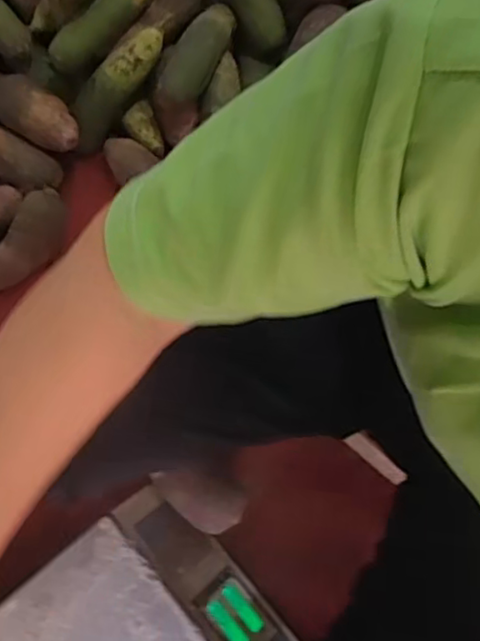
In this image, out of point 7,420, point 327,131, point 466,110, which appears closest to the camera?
point 466,110

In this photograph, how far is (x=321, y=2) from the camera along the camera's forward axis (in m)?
0.87

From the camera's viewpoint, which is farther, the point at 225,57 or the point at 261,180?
the point at 225,57

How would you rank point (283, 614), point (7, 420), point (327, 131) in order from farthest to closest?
point (283, 614) → point (7, 420) → point (327, 131)

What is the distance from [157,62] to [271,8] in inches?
6.90

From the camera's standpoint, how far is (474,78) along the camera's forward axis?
180 mm

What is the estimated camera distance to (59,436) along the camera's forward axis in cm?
32.4

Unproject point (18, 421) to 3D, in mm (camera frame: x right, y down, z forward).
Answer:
(-110, 50, 317)

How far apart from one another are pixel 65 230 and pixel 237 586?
20.02 inches

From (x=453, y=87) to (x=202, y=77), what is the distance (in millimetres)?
747

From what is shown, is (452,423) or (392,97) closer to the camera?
(392,97)

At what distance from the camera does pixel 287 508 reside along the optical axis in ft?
2.74

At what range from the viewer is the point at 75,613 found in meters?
0.67

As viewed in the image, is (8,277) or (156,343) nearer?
(156,343)

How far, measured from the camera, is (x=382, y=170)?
20.6 centimetres

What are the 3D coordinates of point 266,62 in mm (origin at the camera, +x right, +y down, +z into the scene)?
(37, -369, 922)

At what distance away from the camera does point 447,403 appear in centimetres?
32.1

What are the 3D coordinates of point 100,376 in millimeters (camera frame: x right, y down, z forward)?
(-72, 29, 330)

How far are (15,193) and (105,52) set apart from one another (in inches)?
9.16

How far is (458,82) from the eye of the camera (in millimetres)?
183

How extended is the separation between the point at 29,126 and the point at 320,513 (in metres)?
0.65

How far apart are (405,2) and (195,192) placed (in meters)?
0.10

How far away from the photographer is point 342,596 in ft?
2.63
